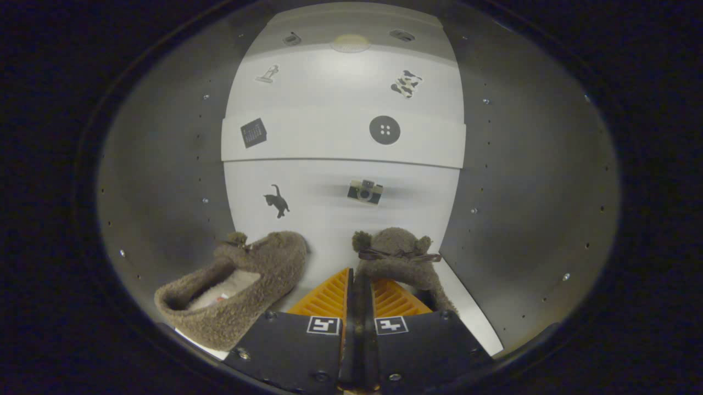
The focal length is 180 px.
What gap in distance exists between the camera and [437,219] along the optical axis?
0.834ft

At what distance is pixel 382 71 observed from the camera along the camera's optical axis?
0.569 ft

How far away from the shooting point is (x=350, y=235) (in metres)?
0.254

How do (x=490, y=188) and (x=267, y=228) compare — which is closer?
(x=490, y=188)

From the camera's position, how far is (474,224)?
195 mm

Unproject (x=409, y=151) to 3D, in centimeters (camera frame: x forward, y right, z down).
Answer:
(21.4, 6.7, -7.8)

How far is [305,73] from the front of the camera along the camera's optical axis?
170 mm

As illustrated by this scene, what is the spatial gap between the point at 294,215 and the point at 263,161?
9.7cm

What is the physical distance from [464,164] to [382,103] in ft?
0.484

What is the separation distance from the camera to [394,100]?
190 millimetres

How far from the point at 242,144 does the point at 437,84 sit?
0.290 metres

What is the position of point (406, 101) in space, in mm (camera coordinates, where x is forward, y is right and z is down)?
(191, 64, -153)

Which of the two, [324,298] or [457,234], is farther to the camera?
[457,234]

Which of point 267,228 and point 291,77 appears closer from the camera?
point 291,77

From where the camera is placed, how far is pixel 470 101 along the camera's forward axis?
17.0 centimetres

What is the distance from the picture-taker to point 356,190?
231 millimetres

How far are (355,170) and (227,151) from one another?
0.189 meters

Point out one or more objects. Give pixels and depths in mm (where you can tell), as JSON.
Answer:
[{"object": "white back panel", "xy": [329, 192], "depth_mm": 230}, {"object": "shoe cabinet", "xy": [165, 164]}, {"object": "button", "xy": [384, 129], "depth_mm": 204}, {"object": "cat", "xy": [277, 201], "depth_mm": 231}]
